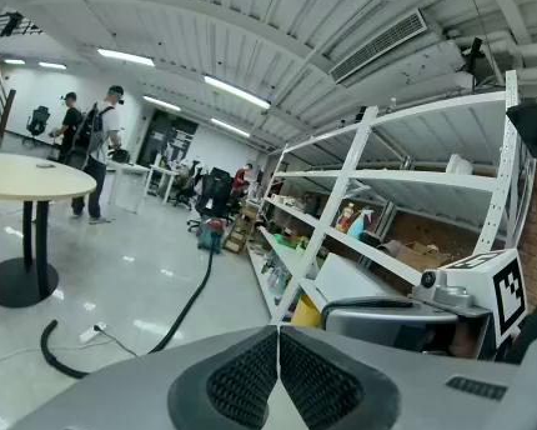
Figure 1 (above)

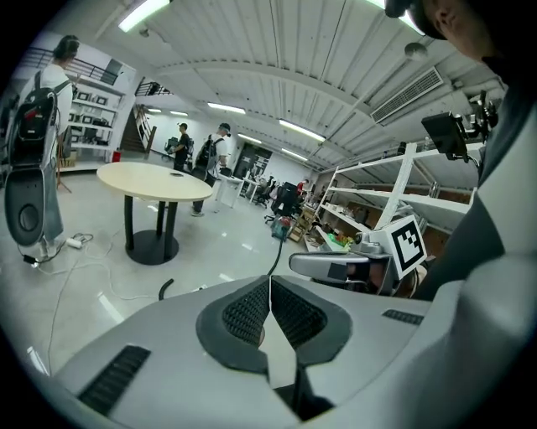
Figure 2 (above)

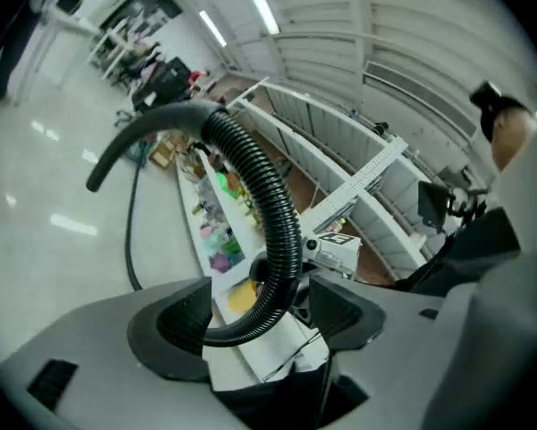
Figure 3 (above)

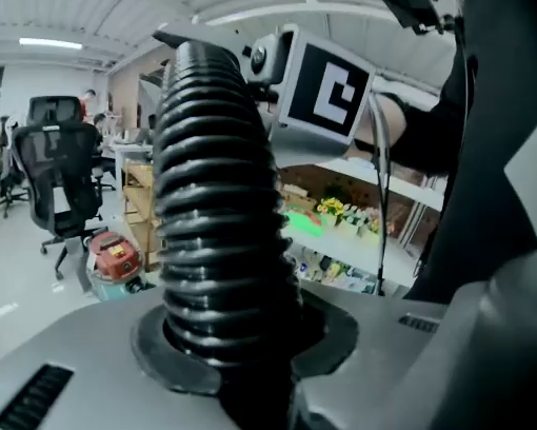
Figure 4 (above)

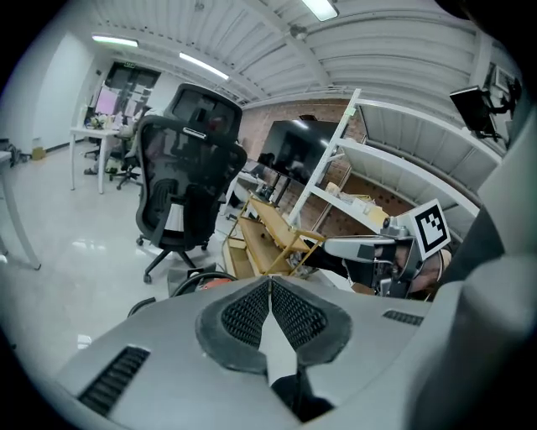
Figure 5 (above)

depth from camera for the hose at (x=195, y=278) Estimated at 0.51 m.
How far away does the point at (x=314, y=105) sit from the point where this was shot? I'd estimate 1.71 m.
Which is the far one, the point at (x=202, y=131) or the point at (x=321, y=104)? It would be the point at (x=321, y=104).
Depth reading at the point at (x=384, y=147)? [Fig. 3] Roughly 0.78 m from the viewpoint.
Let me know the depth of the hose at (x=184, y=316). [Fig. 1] The hose at (x=184, y=316) sits about 1.27 m away.
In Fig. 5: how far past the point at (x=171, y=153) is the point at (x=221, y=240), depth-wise About 1.03 m.
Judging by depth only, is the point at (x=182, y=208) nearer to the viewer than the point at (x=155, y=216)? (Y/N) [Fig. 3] N.
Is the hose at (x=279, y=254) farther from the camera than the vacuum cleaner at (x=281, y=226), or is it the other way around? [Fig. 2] It's the vacuum cleaner.
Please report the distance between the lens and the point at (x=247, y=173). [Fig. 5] Estimated at 2.08 m.
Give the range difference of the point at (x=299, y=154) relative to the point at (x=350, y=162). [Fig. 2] The point at (x=299, y=154) is farther by 1.82 m.
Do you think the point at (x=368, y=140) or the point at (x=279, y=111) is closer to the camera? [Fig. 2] I'd say the point at (x=368, y=140).
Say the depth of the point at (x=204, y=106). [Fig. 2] Looks like 3.50 m.
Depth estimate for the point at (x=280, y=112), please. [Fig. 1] Close to 3.89 m.
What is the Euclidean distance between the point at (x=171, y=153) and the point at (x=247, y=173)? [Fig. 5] 1.71 m
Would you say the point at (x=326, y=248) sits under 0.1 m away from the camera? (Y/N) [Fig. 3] N.
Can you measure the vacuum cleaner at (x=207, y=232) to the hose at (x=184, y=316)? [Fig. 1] Roughly 1.50 m in a straight line.
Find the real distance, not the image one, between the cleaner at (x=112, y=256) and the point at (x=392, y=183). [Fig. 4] Around 1.37 m, point to point.
